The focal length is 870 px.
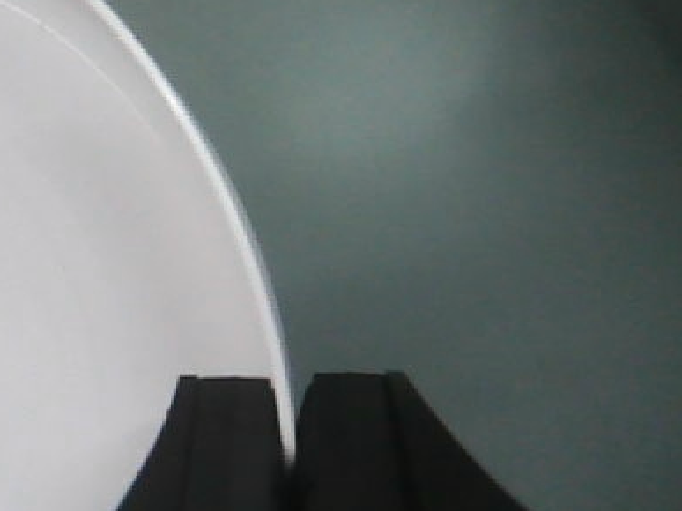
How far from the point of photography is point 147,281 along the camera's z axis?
142 millimetres

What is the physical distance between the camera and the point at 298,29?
4.858 ft

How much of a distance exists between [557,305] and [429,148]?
29.1cm

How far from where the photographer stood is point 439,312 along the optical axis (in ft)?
3.856

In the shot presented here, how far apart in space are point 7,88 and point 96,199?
0.026m

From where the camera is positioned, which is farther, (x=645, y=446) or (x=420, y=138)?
(x=420, y=138)

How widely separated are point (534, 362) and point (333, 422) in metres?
1.127

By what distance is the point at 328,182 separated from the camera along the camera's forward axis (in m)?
1.315

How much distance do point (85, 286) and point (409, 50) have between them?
139.6 cm

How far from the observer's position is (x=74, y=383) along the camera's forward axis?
14.8 cm

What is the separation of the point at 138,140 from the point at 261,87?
4.144ft

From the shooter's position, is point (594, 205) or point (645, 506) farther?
point (594, 205)

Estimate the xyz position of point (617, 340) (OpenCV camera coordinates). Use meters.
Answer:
(0.380, 0.117, 1.241)

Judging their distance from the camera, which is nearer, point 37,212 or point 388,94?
point 37,212

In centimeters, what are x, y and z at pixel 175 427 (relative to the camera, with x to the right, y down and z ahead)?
(-1.9, 1.9, 9.8)

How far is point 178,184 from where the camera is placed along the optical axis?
0.133 metres

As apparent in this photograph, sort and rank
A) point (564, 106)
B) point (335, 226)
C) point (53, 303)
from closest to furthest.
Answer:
point (53, 303) → point (335, 226) → point (564, 106)

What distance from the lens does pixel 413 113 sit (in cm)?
138.3

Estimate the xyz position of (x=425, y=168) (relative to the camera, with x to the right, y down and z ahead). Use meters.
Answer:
(0.121, -0.127, 1.264)

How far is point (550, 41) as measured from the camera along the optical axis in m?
1.574

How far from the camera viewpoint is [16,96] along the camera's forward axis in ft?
0.489

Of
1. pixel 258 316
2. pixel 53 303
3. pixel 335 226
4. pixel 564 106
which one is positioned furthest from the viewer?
pixel 564 106
